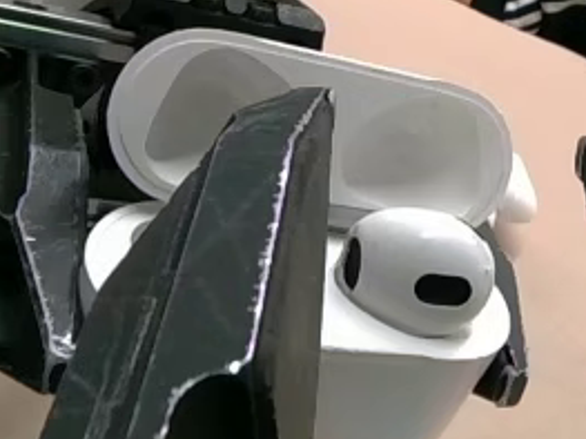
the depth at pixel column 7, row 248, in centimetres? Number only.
12.4
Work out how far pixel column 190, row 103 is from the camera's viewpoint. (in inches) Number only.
5.4
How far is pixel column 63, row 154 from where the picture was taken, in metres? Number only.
0.139
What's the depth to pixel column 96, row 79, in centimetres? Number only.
15.5
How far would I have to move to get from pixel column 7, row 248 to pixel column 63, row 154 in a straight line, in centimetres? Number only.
2.0
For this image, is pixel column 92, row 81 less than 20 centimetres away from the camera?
yep
